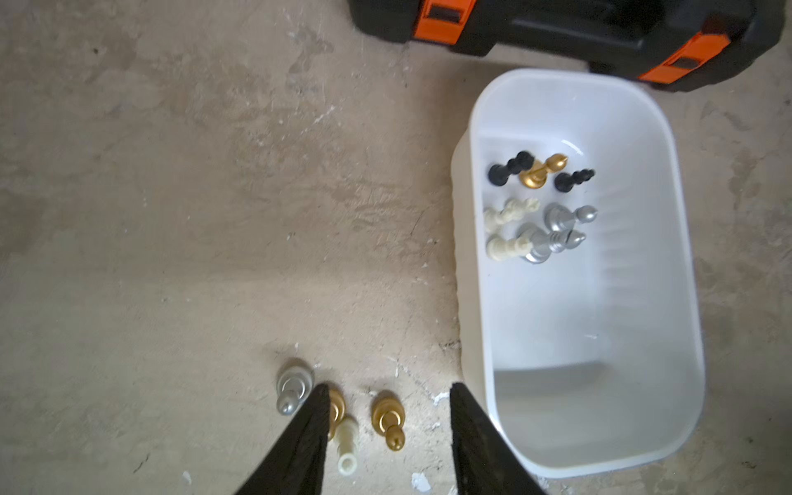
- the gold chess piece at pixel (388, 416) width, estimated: 2.3cm
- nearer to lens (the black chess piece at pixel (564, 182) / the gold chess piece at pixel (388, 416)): the gold chess piece
